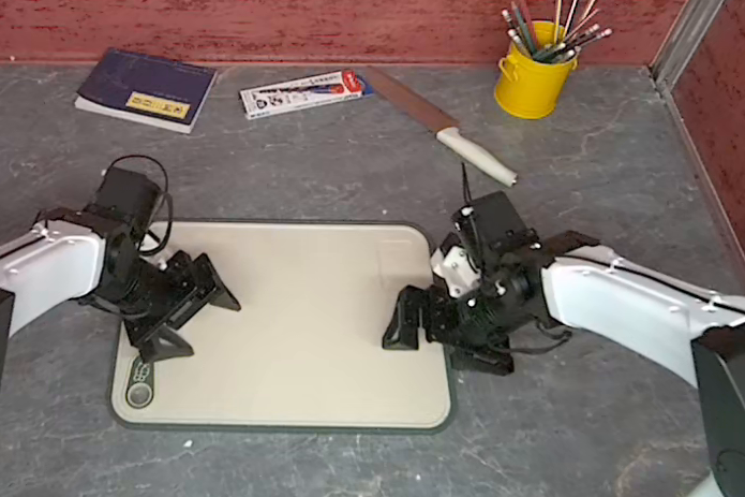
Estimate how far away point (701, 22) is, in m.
1.17
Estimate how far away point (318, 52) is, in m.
1.26
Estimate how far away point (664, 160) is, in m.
1.14
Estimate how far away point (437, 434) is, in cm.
87.0
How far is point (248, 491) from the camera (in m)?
0.83
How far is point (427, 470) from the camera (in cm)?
85.1
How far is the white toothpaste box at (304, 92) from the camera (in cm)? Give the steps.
True size ≈ 20.5 cm
Opposite edges: (240, 106), (367, 79)
Apparent size = √((367 - 240)² + (106 - 79)²) = 130 px
Focal length ≈ 780 px
Distance from the camera = focal length · true size / apparent size = 780 · 20.5 / 130 = 123.0 cm
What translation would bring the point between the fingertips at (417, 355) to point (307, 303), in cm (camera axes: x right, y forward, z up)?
-12.6, 5.5, 5.0
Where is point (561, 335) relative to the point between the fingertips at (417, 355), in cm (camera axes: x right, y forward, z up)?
11.2, -14.7, 6.1
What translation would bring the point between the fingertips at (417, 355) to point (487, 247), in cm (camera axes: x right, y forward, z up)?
3.9, -14.9, 14.8
